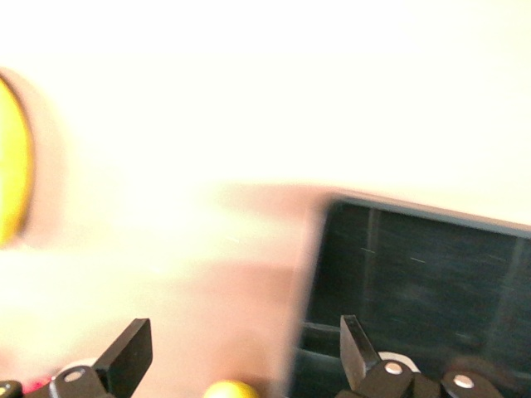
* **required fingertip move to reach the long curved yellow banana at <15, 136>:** Left 8.9 inches, up 4.4 inches and forward 5.6 inches
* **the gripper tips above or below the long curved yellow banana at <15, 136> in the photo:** Below
